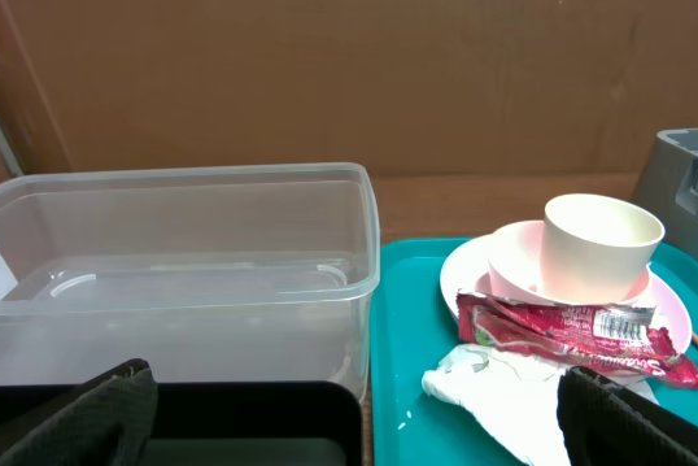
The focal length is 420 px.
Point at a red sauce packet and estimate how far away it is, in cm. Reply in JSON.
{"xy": [601, 338], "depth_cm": 27.0}
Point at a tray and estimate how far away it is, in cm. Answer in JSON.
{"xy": [440, 438], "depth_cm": 25.7}
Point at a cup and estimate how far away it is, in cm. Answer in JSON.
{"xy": [601, 231], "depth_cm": 30.2}
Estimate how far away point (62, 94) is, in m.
0.55
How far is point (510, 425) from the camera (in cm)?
23.2
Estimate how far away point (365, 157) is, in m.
0.59
